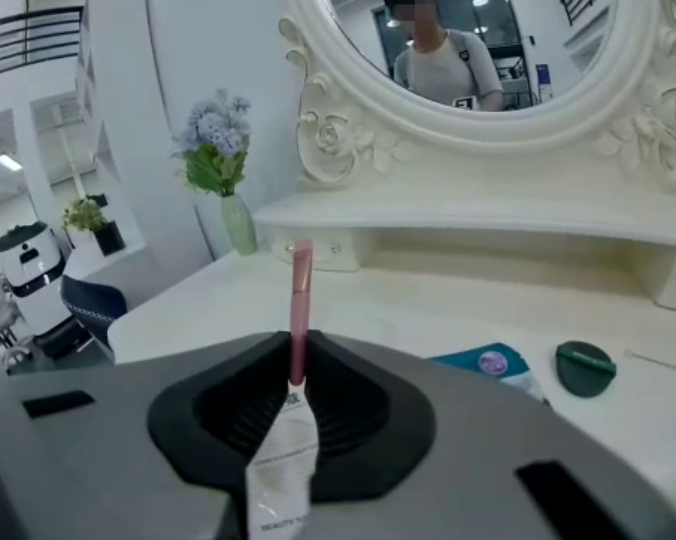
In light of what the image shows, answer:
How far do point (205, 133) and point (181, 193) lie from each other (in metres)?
0.641

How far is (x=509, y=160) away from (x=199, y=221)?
994mm

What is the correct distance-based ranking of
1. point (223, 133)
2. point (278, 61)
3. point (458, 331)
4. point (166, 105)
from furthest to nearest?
point (166, 105) → point (278, 61) → point (223, 133) → point (458, 331)

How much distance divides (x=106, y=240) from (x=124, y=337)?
2.407ft

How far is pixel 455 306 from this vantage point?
236 millimetres

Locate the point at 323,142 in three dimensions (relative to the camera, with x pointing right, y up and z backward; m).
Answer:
(-0.020, 0.205, -0.325)

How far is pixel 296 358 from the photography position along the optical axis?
0.352ft

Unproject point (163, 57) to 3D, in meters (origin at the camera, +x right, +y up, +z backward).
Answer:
(-0.600, 0.724, -0.415)

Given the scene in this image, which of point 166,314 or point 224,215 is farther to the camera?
point 224,215

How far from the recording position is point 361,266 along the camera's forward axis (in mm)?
334

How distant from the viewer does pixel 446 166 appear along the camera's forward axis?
0.908 feet

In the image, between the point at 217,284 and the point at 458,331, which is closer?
the point at 458,331

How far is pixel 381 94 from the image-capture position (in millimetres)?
252

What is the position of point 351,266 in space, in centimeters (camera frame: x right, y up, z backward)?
(1.9, 0.5, -32.1)

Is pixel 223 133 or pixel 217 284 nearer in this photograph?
pixel 223 133

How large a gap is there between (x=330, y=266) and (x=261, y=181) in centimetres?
32.6

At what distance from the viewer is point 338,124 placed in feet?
0.995

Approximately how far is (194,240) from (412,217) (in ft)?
2.952

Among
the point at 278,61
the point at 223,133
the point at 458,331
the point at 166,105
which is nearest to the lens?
the point at 458,331

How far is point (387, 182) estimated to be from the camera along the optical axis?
0.328 m

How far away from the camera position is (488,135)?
220mm

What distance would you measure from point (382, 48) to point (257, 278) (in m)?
0.406

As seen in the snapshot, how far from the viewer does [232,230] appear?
40.3 cm
